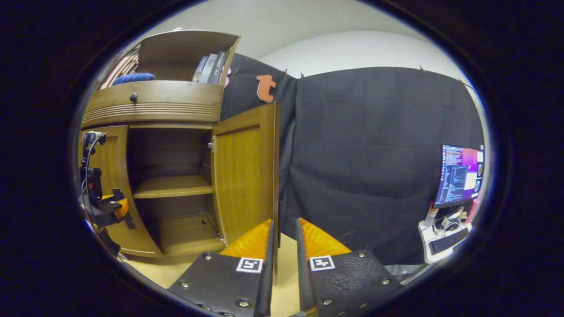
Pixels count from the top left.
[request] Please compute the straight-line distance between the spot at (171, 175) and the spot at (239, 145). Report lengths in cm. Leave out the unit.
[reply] 55.4
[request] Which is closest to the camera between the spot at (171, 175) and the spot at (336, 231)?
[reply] spot at (171, 175)
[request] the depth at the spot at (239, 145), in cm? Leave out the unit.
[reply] 25.6
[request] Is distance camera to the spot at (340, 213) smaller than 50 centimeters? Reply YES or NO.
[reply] NO
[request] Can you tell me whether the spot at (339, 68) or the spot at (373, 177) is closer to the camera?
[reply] spot at (373, 177)
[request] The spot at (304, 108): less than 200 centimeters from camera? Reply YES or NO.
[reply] YES
